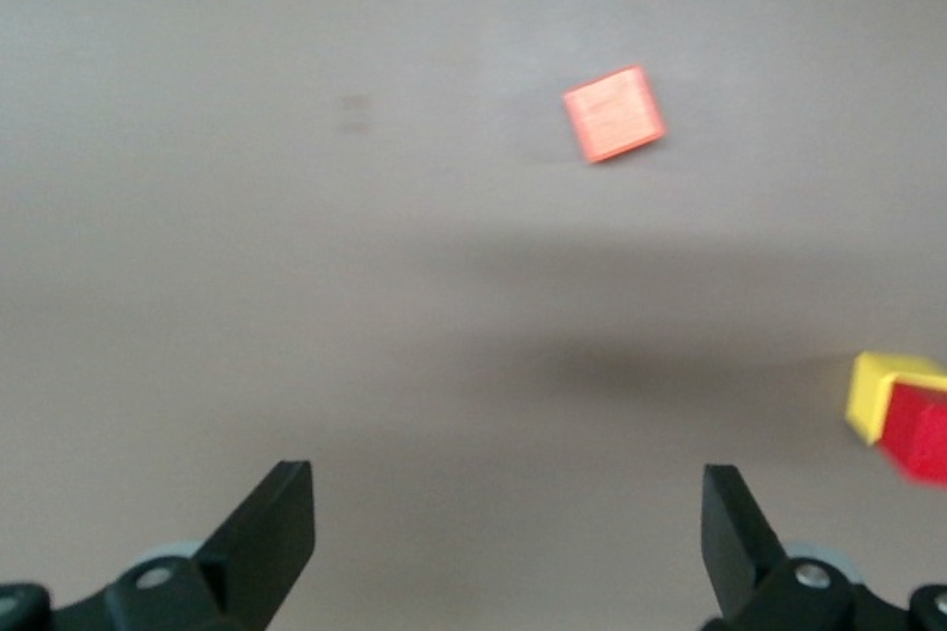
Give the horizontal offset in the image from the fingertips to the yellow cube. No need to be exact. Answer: About 23cm right, I think.
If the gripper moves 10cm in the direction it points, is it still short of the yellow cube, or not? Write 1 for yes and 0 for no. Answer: 1
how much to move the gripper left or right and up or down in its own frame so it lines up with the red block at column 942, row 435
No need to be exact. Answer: Move 24cm right and 8cm down.
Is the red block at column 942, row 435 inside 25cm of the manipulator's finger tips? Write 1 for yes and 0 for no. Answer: 0
